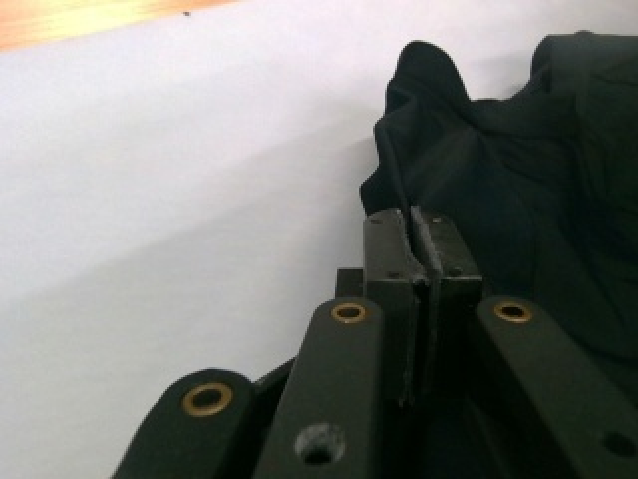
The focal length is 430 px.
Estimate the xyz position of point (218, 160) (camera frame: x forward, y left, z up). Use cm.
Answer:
(20.0, 4.5, 3.6)

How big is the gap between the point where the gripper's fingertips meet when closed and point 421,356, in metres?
0.033

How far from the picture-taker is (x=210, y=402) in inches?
2.50

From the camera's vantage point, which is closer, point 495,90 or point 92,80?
point 92,80

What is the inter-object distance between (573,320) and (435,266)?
0.109 meters

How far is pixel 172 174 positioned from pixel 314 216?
6.3 centimetres

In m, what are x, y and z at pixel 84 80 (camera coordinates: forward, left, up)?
(0.207, 0.106, 0.072)

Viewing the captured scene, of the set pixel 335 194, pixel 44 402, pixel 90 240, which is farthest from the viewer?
pixel 335 194

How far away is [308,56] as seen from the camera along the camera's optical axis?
9.52 inches

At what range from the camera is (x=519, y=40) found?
0.291 metres

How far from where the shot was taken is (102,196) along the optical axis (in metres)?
0.182

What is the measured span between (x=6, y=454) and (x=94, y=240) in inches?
2.89

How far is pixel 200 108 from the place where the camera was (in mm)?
211

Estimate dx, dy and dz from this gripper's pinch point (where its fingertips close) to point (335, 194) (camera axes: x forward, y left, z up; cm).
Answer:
(9.3, 1.2, 2.3)

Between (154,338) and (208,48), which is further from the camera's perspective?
(208,48)

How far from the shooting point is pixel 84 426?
5.72 inches

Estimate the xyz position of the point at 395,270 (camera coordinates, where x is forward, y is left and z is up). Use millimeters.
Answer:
(84, -15, -6)

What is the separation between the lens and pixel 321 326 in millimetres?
72

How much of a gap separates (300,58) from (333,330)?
0.671 feet

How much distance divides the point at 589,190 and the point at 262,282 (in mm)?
155

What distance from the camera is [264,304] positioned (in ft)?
0.570

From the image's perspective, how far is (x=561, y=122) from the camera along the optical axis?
20.7 cm

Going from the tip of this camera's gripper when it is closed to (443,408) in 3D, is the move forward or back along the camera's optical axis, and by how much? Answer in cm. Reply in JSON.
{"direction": "back", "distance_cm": 2.4}

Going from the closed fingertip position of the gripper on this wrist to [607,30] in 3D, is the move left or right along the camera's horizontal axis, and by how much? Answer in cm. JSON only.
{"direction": "right", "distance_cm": 21.0}

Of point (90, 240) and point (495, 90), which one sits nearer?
point (90, 240)

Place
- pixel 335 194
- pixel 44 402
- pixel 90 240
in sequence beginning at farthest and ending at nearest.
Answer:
pixel 335 194
pixel 90 240
pixel 44 402

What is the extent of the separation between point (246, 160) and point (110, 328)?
0.294 ft
